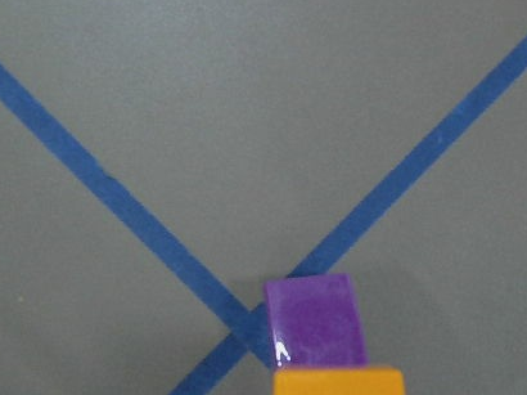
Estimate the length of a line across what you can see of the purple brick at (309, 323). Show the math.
True span: about 3.1 cm
Endpoints: (268, 329), (359, 318)
Span in the image = sqrt((359 - 268)^2 + (329 - 318)^2) = 92 px
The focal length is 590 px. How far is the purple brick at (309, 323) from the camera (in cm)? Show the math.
Depth = focal length * true span / span in the image = 590 * 3.1 / 92 = 19.9 cm
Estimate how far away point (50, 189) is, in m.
0.226
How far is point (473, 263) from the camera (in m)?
0.235
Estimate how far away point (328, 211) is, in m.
0.234
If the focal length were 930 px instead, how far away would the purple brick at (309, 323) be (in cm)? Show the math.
Depth = focal length * true span / span in the image = 930 * 3.1 / 92 = 31.3 cm
